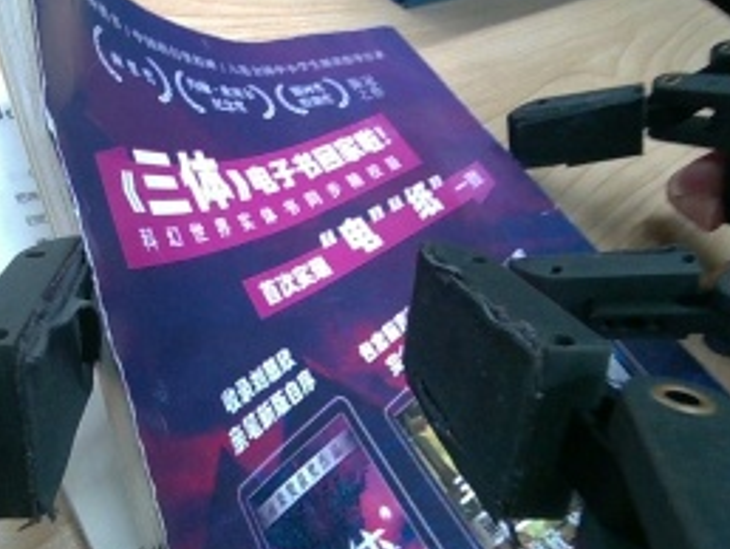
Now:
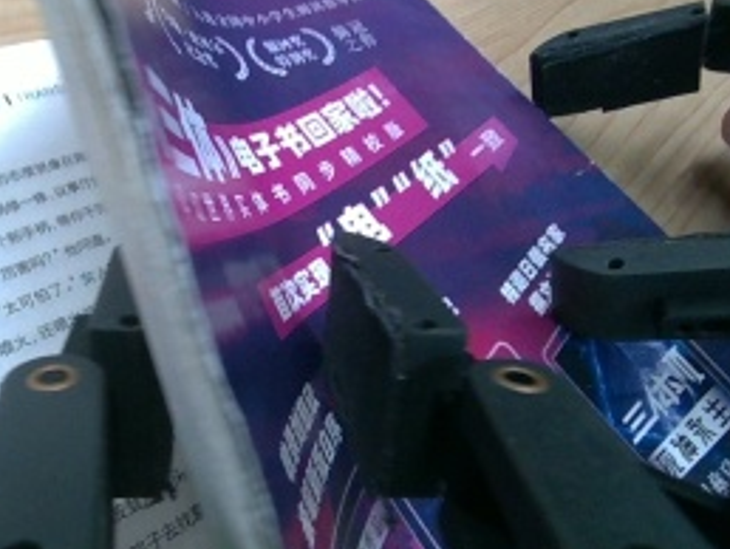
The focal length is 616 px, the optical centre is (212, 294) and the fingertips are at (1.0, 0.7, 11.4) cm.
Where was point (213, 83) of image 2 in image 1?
[238, 125]
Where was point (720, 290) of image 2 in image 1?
[638, 295]
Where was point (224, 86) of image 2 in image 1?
[250, 125]
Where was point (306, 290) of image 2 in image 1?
[302, 280]
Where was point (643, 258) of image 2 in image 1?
[577, 267]
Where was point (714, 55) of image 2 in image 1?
[654, 126]
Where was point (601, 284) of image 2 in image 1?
[544, 285]
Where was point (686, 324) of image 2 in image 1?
[609, 320]
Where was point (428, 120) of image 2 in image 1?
[422, 158]
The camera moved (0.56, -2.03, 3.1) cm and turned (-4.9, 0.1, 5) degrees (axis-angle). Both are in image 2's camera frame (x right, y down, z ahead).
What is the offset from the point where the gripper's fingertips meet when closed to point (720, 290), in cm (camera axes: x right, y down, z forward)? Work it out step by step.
Match in image 1: (638, 295)
Lens distortion: small
Without the rotation = (638, 295) rotated by (4.9, -0.1, -5) degrees = (635, 205)
Shift in x = 635 - 720 = -85 px
Pixels from centre = 635 - 212 = 423 px
Depth = (focal length × move right - pixels from centre × move ahead) / shift = (616 × 0.56 - 423 × 3.1) / (-85) = (344.96 - 1311.3) / (-85) = -966.34 / (-85) = 11.4 cm
Right of the camera = (x - centre x) × depth / focal length = (720 - 212) × 11.4 / 616 = 9.4 cm
Down from the camera = (y - centre y) × depth / focal length = (290 - 294) × 11.4 / 616 = -0.1 cm
From the fingertips = (right, down, depth) - fingertips = (9.4, -0.1, 11.4) - (1.0, 0.7, 11.4) = (8.4, -0.8, 0.0) cm
Is that point where the fingertips would close? no
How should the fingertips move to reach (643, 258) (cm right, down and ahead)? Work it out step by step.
Match in image 1: (577, 267)
Lens distortion: small
Without the rotation = (577, 267) rotated by (4.9, -0.1, -5) degrees = (573, 182)
Shift in y = 182 - 258 = -76 px
Pixels from centre = 182 - 294 = -112 px
Depth = (focal length × move down - pixels from centre × move ahead) / shift = (616 × (-2.03) - (-112) × 3.1) / (-76) = (-1250.48 - (-347.2)) / (-76) = -903.28 / (-76) = 11.9 cm
Right of the camera = (x - centre x) × depth / focal length = (643 - 212) × 11.9 / 616 = 8.3 cm
Down from the camera = (y - centre y) × depth / focal length = (258 - 294) × 11.9 / 616 = -0.7 cm
From the fingertips = (right, down, depth) - fingertips = (8.3, -0.7, 11.9) - (1.0, 0.7, 11.4) = (7.3, -1.4, 0.5) cm
Is that point where the fingertips would close? no
